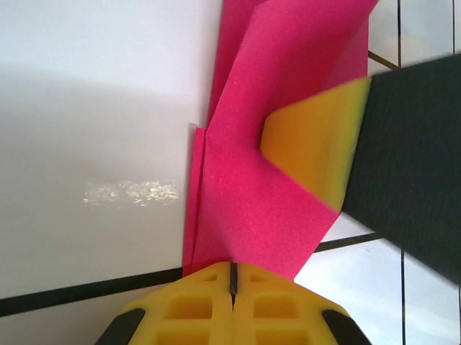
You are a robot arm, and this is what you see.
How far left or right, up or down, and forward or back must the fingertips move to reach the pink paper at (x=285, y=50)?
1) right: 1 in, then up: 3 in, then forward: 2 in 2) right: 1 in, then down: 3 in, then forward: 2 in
1
